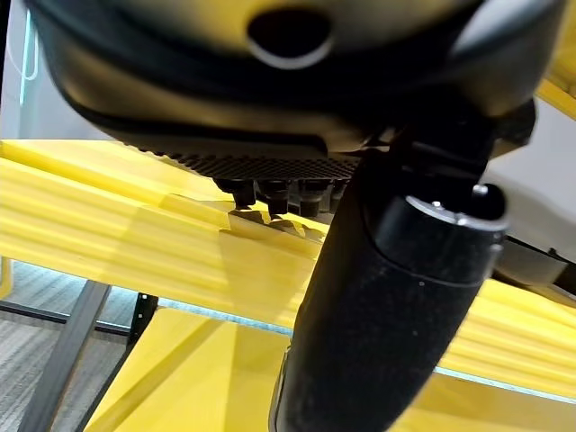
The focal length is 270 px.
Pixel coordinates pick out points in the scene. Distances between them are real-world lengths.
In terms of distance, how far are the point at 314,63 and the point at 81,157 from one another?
0.137 meters

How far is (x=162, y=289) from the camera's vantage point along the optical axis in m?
0.128

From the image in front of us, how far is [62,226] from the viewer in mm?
119

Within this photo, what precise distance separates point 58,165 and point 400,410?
0.523 feet

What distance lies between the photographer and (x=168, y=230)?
0.122 meters

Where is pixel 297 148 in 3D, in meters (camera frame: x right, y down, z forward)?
(-0.001, -0.017, 0.059)

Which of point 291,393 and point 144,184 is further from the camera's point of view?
point 144,184

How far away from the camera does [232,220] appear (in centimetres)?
12.5

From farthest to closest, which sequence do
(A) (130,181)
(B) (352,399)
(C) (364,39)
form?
(A) (130,181), (B) (352,399), (C) (364,39)

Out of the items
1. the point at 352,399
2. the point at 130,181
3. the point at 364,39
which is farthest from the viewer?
the point at 130,181

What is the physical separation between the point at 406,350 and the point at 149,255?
4.42 inches

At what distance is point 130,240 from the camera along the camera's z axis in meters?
0.122

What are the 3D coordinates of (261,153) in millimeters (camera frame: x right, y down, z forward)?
(-9, -17, 63)

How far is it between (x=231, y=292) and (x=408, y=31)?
0.116 meters

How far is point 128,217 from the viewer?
11.9cm

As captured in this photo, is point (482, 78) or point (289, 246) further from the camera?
point (289, 246)

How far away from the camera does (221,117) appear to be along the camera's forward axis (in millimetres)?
50

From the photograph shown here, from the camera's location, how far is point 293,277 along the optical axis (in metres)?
0.129

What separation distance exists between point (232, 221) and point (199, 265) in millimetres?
26

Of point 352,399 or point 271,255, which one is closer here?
point 352,399

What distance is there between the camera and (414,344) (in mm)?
61

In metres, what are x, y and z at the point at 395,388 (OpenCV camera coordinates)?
(0.023, 0.039, 0.066)
